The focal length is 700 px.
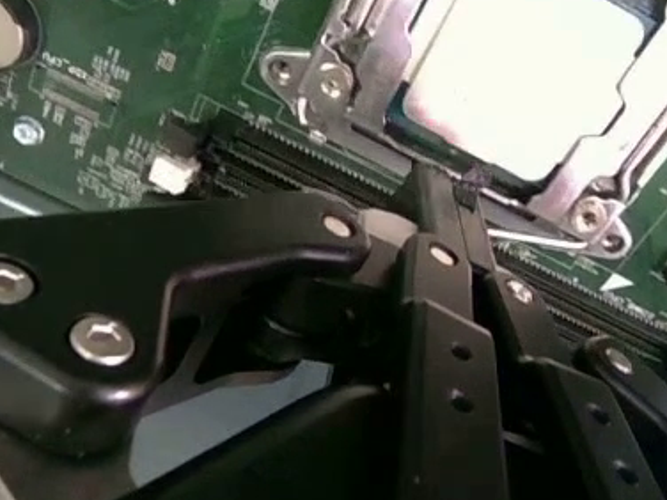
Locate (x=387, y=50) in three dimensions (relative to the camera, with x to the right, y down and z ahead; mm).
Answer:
(12, -44, 154)

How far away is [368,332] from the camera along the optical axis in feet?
0.361

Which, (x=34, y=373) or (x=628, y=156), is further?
(x=628, y=156)

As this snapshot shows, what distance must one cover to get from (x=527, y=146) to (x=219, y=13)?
0.077 meters

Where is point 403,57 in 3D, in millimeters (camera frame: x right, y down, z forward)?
(16, -42, 154)

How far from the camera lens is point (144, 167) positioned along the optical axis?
18.7 centimetres

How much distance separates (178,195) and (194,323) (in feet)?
0.281

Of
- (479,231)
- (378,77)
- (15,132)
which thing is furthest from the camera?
(15,132)

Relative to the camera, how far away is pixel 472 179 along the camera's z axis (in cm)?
16.8

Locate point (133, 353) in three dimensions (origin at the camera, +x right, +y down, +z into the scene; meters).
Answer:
(-0.020, 0.011, 0.073)

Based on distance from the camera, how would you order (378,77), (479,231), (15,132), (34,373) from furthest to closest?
(15,132)
(378,77)
(479,231)
(34,373)

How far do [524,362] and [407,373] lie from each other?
26 mm

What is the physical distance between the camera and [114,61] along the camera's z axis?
0.173 metres

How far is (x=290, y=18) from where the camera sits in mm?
161

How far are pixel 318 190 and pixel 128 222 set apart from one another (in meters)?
0.090

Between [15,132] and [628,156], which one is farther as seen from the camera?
[15,132]

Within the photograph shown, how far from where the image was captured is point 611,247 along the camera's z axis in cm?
17.8

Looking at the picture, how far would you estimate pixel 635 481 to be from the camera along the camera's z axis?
0.265 feet

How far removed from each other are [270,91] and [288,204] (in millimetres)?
67

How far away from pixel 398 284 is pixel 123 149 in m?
0.106

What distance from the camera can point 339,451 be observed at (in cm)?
7.7

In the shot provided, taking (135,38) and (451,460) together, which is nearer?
(451,460)

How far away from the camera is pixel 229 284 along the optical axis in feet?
0.309
